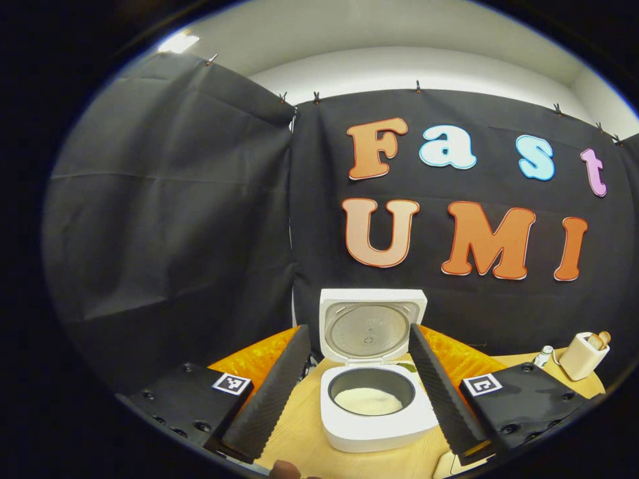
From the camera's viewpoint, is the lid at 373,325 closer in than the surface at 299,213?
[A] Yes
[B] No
A
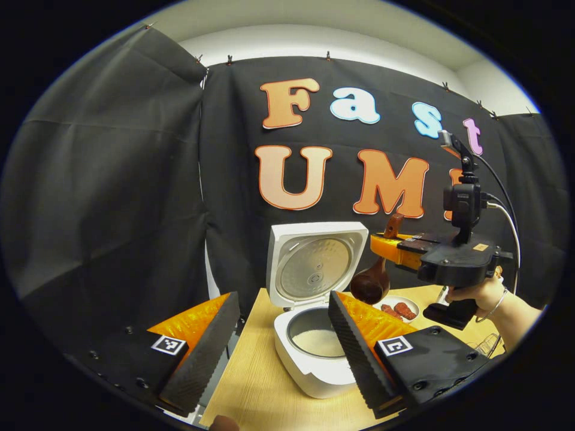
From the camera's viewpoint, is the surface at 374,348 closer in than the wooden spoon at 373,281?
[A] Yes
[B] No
A
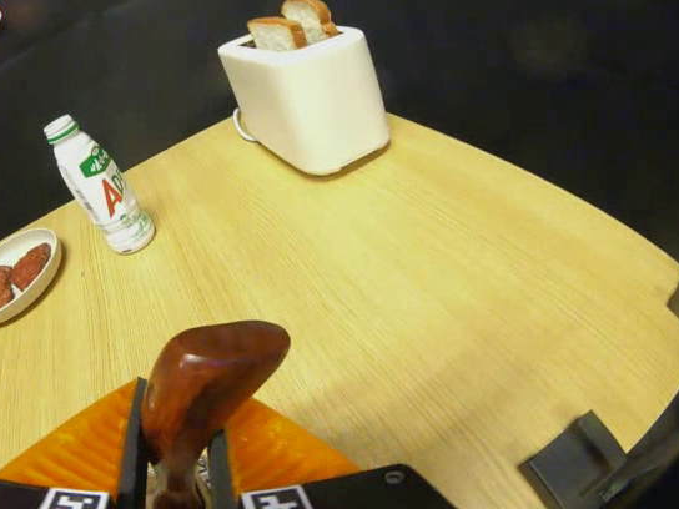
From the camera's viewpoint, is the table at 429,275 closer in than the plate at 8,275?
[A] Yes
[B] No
A
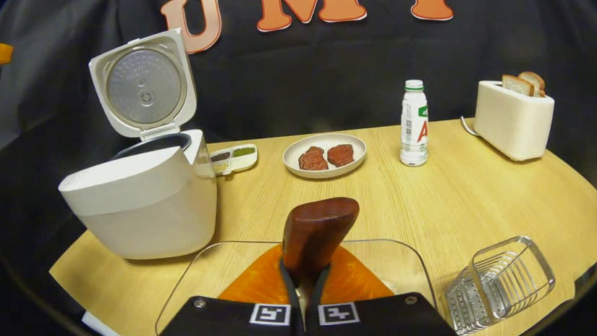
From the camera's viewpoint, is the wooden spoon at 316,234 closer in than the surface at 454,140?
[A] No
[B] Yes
B
